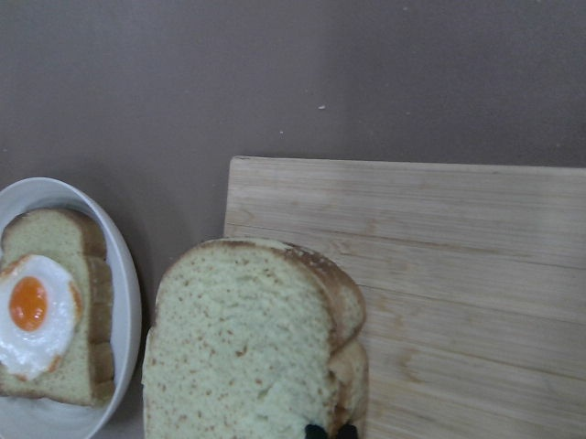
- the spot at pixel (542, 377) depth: 7.1 inches
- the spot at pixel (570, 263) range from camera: 7.0 inches
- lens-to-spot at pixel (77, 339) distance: 11.4 inches
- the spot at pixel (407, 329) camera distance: 8.0 inches
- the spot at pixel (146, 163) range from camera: 11.9 inches
